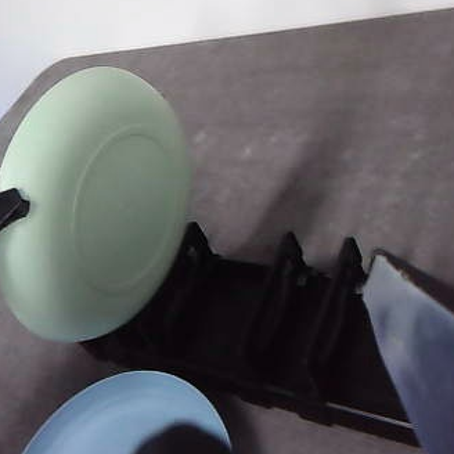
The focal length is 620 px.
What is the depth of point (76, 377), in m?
0.584
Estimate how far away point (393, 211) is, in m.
0.559
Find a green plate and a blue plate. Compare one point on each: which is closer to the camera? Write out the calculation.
Green plate: at (94, 200), depth: about 42.0 cm
Blue plate: at (122, 428), depth: about 51.8 cm
Comparison: 42.0 < 51.8
Closer: green plate
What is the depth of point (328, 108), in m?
0.699
